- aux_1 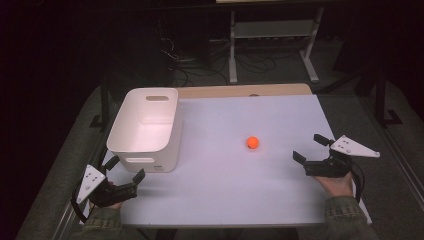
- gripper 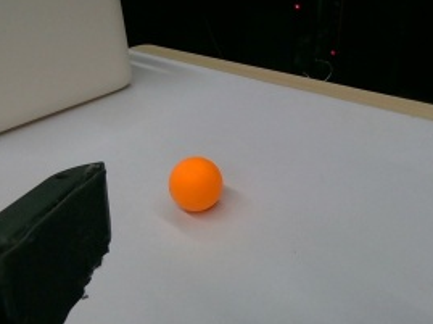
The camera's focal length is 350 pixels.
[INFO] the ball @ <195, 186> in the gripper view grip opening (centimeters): 3.8
